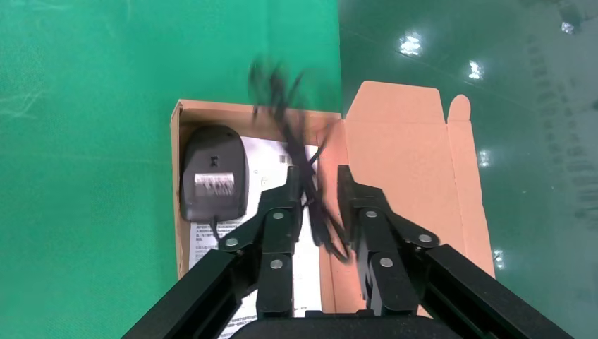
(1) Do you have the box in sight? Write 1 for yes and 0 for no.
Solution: 1
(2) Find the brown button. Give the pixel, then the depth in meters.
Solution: Not visible
